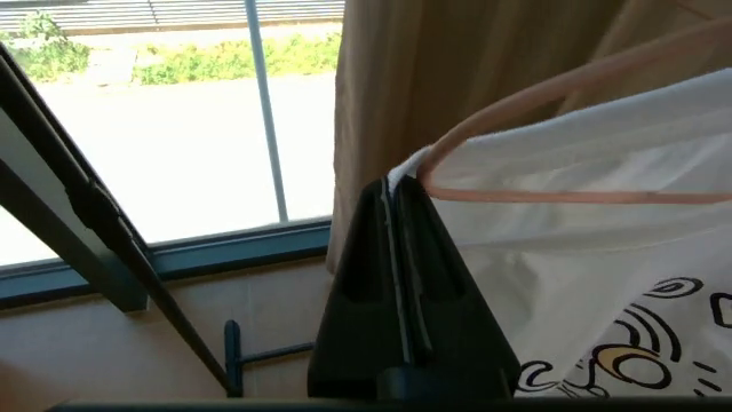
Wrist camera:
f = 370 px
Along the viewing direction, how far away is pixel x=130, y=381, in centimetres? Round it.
104 centimetres.
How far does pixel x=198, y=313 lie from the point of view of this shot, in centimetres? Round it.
116 centimetres.
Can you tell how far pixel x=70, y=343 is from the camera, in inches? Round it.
43 inches.
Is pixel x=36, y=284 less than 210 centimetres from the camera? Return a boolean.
True
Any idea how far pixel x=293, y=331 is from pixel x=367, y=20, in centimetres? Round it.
91 centimetres.
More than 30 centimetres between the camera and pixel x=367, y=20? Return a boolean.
True
